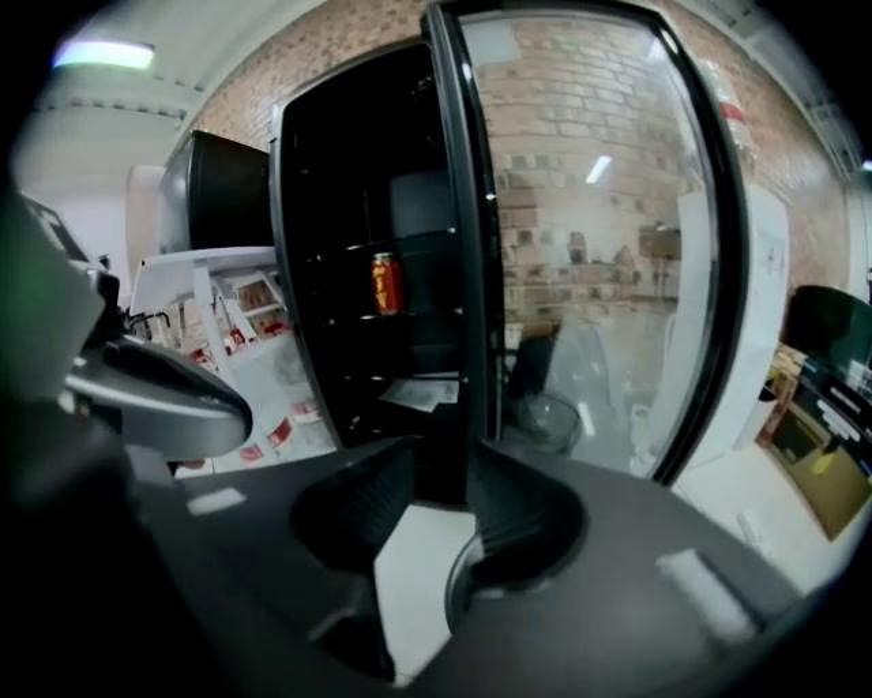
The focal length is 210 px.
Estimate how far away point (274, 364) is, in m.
0.58
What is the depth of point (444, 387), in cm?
62.6
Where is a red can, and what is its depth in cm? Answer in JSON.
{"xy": [388, 289], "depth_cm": 37.9}
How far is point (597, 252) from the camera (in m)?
0.53
